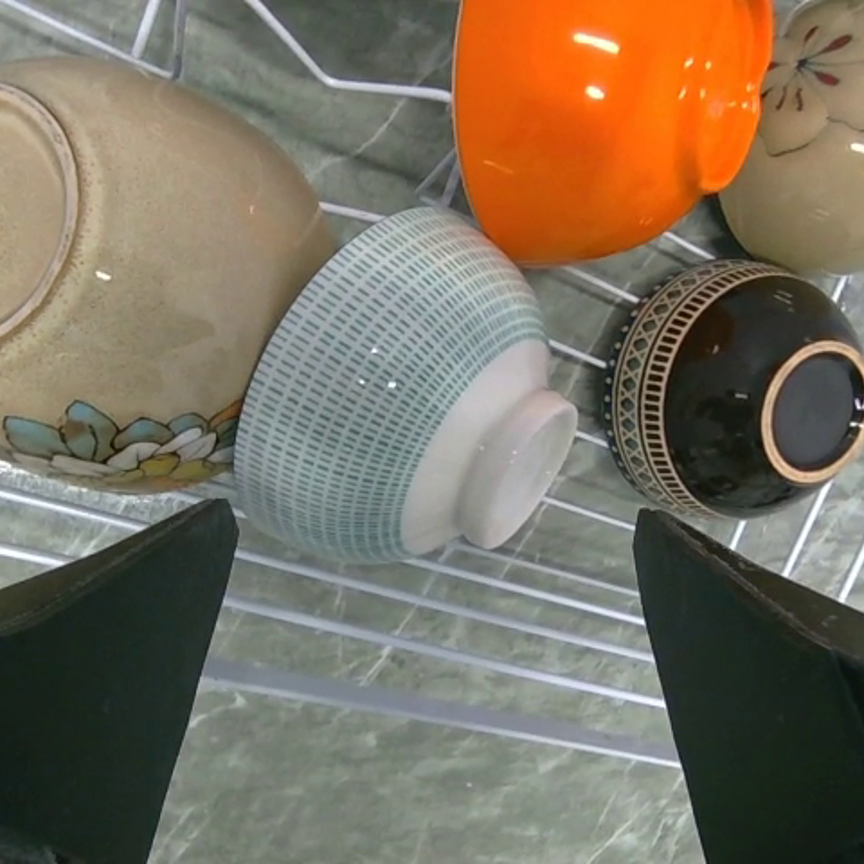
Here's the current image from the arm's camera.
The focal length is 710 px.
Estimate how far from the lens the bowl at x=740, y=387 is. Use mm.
251 mm
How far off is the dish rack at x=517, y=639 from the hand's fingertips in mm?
209 mm
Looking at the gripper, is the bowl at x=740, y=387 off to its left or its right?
Right
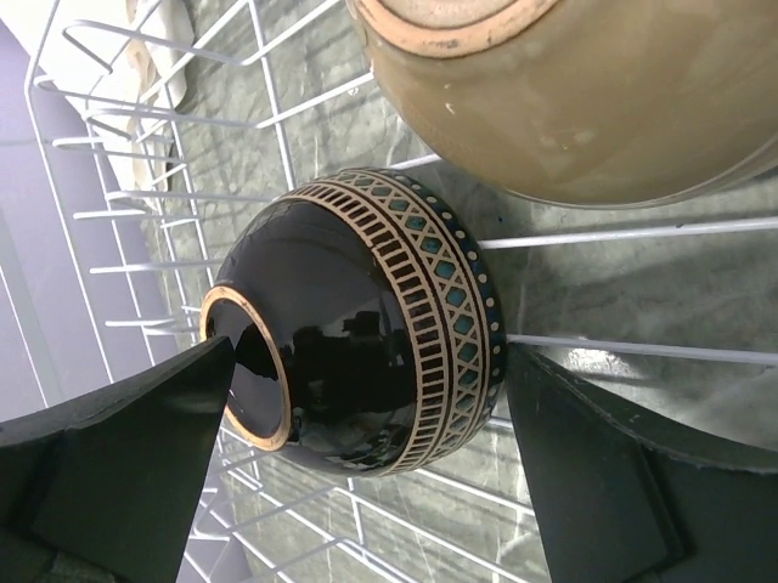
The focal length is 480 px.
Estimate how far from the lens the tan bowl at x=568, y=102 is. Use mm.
69 mm
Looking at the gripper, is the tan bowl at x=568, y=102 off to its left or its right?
Right
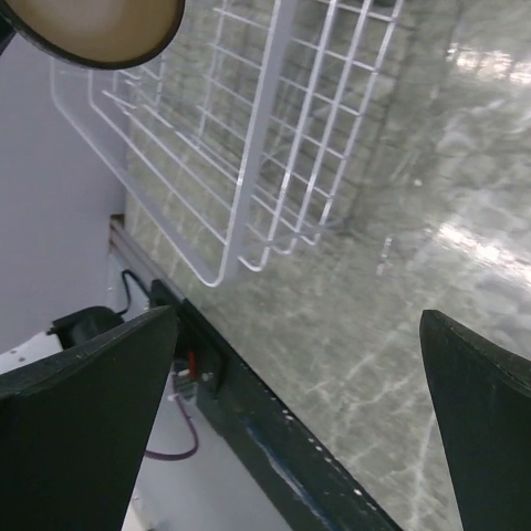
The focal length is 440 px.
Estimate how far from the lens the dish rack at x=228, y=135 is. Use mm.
448 mm
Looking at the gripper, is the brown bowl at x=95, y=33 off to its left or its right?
Left
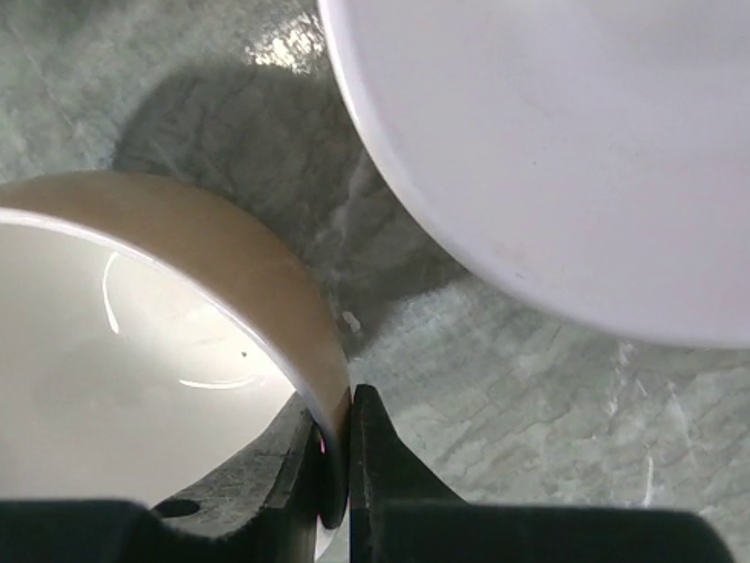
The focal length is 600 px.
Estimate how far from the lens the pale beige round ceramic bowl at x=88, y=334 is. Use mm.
175 mm
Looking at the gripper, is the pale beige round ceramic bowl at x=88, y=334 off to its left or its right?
Left
